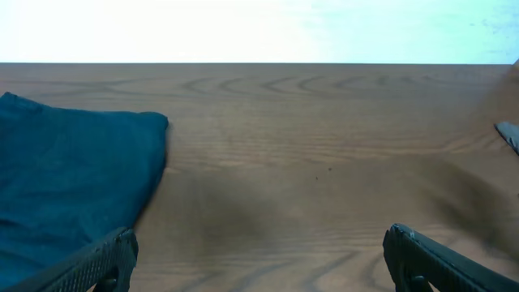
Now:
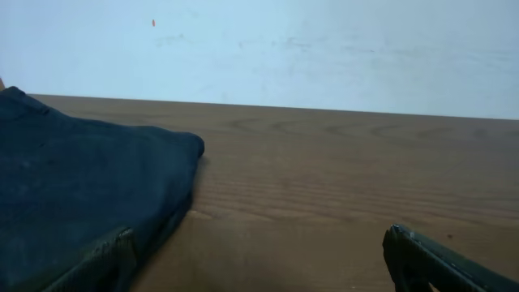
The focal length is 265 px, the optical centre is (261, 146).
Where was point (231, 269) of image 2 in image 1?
[197, 203]
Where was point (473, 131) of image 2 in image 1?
[376, 78]
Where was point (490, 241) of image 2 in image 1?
[351, 169]
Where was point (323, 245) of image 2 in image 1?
[252, 182]
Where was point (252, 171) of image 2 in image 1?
[205, 132]
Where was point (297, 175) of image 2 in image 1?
[238, 132]
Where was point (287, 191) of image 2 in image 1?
[231, 146]
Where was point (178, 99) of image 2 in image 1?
[134, 59]
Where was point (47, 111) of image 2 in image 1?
[41, 109]
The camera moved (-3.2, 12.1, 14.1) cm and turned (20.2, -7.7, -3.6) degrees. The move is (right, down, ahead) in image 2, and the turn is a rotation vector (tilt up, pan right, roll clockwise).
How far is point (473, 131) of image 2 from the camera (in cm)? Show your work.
Match in image 1: (376, 78)
Lens distortion: small
Corrected for the turn = (376, 78) rotated by (-20.2, 7.7, 3.6) degrees = (419, 180)
Shift in x = 419 - 473 = -54 px
Pixels from centre = 419 - 261 = 158 px
Depth = (focal length * move right - pixels from centre * move ahead) / shift = (265 * (-3.2) - 158 * 14.1) / (-54) = (-848 - 2227.8) / (-54) = -3075.8 / (-54) = 57.0 cm
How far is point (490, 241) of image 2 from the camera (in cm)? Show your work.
Match in image 1: (351, 169)
Lens distortion: small
Corrected for the turn = (351, 169) rotated by (-20.2, 7.7, 3.6) degrees = (401, 284)
Shift in x = 401 - 490 = -89 px
Pixels from centre = 401 - 261 = 140 px
Depth = (focal length * move right - pixels from centre * move ahead) / shift = (265 * (-3.2) - 140 * 14.1) / (-89) = (-848 - 1974) / (-89) = -2822 / (-89) = 31.7 cm
